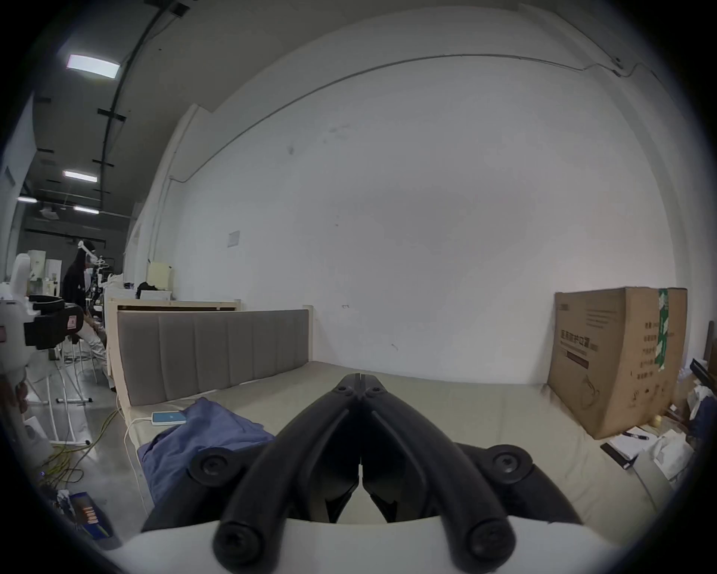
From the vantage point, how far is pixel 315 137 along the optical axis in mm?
1586

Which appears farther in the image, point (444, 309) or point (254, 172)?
point (254, 172)

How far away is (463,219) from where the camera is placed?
1.068m

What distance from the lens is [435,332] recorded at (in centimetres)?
110.8

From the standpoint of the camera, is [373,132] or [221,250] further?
[221,250]

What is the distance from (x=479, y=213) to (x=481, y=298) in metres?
0.479

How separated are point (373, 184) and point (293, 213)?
69.1cm

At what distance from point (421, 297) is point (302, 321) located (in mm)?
765

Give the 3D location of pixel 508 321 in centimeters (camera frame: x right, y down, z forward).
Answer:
(79.5, 18.3, 94.0)

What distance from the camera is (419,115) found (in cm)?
118.7

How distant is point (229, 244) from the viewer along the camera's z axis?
1.987 meters

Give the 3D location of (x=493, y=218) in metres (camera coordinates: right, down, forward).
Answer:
(0.758, -0.388, 0.993)

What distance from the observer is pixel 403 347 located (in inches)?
46.41

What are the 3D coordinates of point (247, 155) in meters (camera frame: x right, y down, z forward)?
(-1.366, -1.617, 2.051)

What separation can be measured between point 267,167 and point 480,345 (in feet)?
7.726

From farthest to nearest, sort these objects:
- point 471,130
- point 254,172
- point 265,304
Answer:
point 254,172 > point 265,304 > point 471,130

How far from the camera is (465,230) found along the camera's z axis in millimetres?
1063

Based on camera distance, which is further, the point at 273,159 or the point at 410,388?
the point at 273,159

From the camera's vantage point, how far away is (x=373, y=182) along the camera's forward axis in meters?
1.321

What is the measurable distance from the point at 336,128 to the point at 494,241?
5.044 ft

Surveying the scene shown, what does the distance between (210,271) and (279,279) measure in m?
1.261

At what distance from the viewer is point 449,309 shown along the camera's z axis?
3.558 feet

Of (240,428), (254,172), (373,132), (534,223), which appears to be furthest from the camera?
(254,172)
